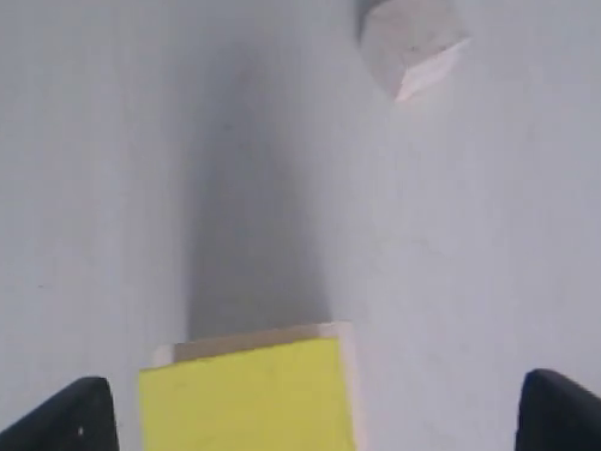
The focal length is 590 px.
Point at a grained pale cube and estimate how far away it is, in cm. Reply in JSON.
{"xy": [414, 36], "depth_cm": 31.4}
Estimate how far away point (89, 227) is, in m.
0.33
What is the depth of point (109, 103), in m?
0.34
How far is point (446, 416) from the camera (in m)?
0.32
